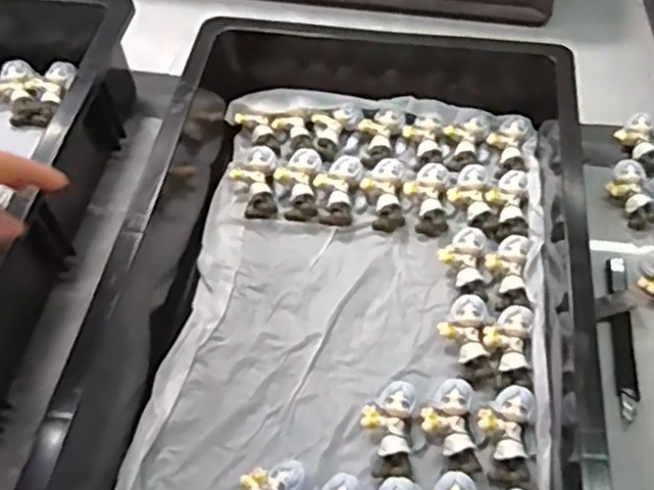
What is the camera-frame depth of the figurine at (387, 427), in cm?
44.9
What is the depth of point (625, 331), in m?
0.511
